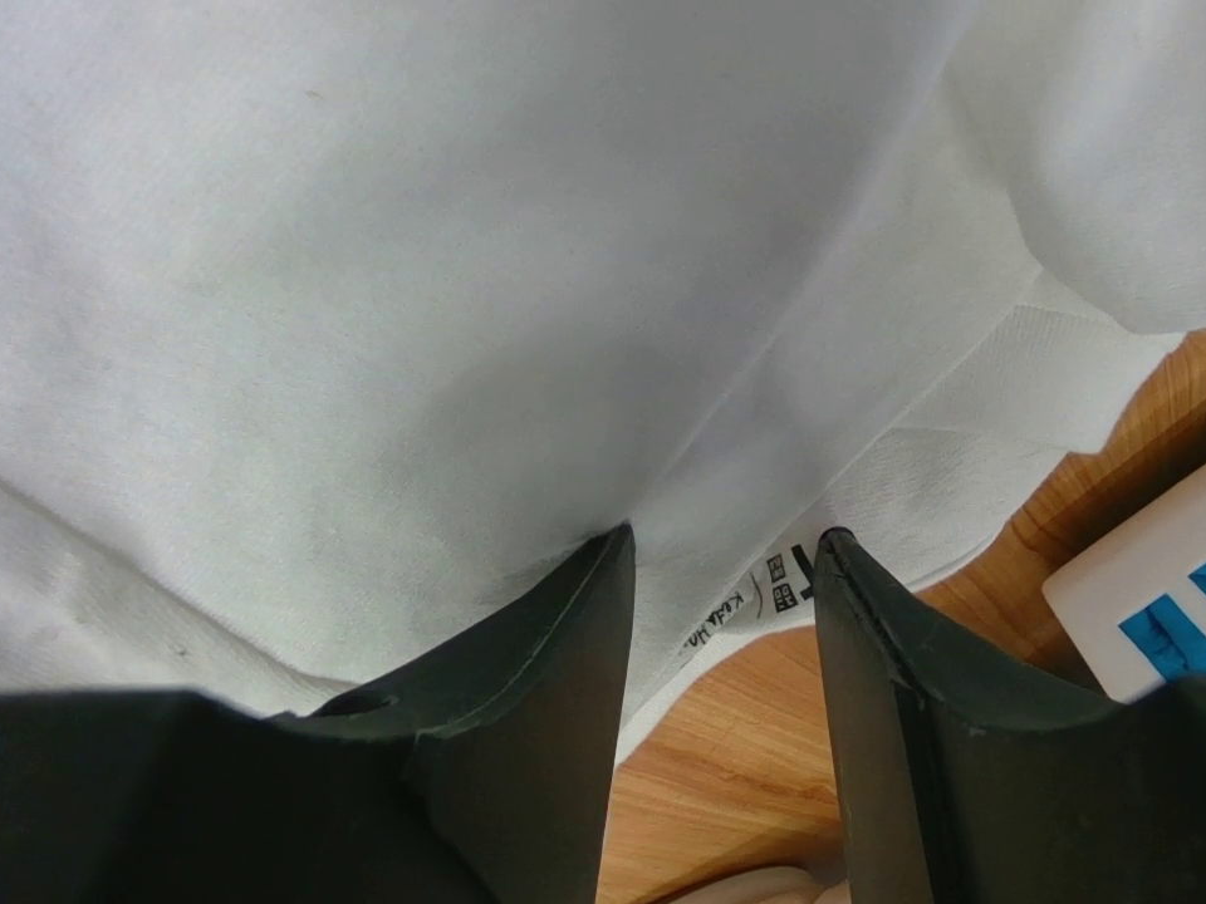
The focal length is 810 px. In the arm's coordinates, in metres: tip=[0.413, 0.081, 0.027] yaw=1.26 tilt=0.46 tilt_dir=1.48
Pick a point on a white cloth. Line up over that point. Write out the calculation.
White cloth: at (403, 283)
Where the gripper would land: (721, 542)
Offset right in the image ≈ -0.038 m
Offset up in the image ≈ 0.062 m
Image right, in the arm's axes = (cos(yaw), sin(yaw)) = (cos(1.26), sin(1.26)) = (0.306, 0.952)
Image up, in the arm's axes = (-sin(yaw), cos(yaw)) = (-0.952, 0.306)
Move = offset right × image right + offset up × image up = -0.038 × (0.306, 0.952) + 0.062 × (-0.952, 0.306) = (-0.071, -0.017) m
New position = tip + move = (0.413, 0.081) + (-0.071, -0.017) = (0.342, 0.064) m
Length of the move = √((-0.071)² + (-0.017)²) = 0.073 m
Already lined up (within 0.02 m)? 0.073 ≥ 0.02, so no
